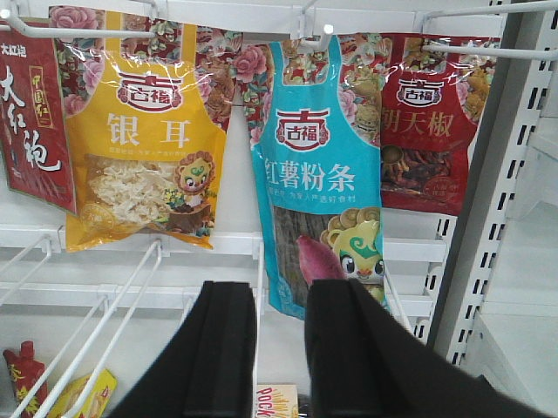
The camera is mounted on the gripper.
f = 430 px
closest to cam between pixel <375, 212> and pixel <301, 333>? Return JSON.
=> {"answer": "pixel <375, 212>"}
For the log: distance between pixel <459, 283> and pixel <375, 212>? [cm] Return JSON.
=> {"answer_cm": 32.5}
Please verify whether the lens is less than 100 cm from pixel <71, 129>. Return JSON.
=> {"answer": true}
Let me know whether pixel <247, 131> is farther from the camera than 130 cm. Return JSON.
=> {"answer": false}
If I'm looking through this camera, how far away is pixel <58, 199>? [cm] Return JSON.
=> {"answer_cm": 52.0}
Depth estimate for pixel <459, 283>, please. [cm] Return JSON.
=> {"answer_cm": 70.5}
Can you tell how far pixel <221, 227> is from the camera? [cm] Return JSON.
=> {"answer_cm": 61.5}
